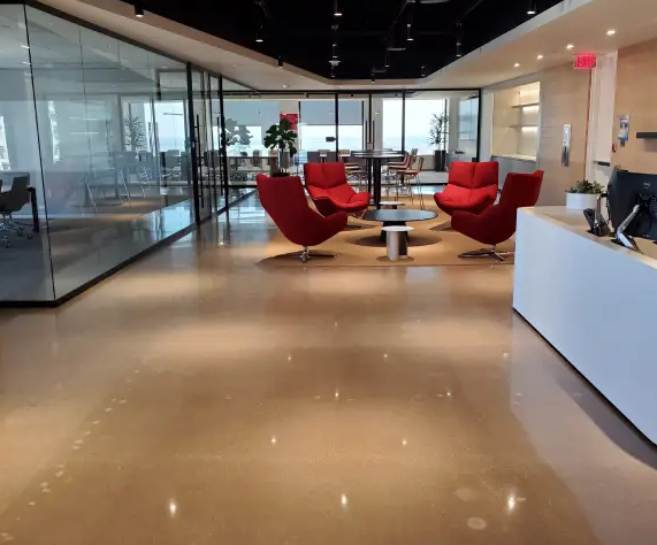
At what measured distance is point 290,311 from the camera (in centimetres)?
619

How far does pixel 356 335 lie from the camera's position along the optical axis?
17.8 feet

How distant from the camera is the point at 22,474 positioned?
327 cm

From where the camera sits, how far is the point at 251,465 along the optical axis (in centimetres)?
330

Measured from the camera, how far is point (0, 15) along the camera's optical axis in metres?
5.70

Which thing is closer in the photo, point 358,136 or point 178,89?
point 178,89

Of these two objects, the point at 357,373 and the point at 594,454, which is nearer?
the point at 594,454

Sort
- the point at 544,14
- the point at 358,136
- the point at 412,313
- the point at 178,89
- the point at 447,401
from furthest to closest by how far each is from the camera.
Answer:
the point at 358,136
the point at 178,89
the point at 544,14
the point at 412,313
the point at 447,401

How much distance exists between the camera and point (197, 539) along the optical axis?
105 inches

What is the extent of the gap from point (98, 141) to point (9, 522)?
5343 mm

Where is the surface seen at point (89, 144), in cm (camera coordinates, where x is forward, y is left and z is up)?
(714, 260, 140)

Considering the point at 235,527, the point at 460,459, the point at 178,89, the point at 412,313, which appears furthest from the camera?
the point at 178,89

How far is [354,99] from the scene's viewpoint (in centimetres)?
2119

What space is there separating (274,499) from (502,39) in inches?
350

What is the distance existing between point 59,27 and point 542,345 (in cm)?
547

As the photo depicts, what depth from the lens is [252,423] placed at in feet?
12.4

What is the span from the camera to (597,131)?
1109 cm

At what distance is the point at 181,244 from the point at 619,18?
6.71 m

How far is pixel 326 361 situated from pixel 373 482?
176 centimetres

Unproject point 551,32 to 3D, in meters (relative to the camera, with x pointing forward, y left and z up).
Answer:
(8.70, -3.01, 3.23)

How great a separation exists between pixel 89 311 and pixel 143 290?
0.88m

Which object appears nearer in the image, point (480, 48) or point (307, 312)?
point (307, 312)

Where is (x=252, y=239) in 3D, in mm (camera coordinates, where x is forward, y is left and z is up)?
(10358, 1205, 521)
